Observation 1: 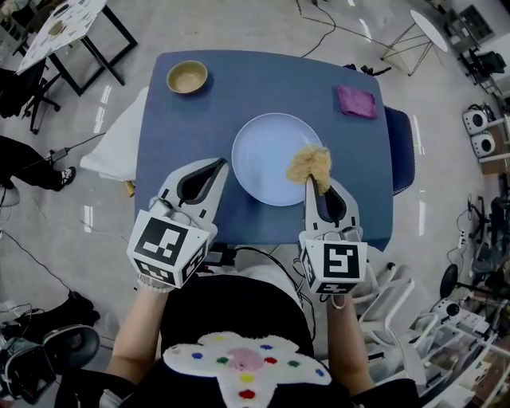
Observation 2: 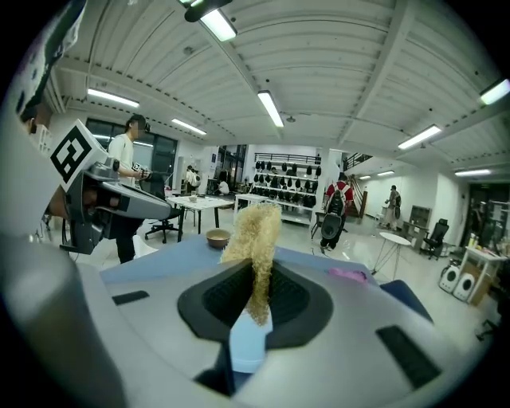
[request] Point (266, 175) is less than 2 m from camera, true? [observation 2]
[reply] Nope
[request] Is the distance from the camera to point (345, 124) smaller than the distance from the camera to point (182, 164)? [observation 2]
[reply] Yep
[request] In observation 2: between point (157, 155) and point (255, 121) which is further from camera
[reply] Point (157, 155)
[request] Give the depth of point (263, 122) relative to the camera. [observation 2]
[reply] 3.06 m
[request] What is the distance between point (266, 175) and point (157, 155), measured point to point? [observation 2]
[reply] 4.36 m
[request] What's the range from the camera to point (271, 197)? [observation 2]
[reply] 3.61 m
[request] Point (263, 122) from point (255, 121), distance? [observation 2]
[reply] 0.25 m
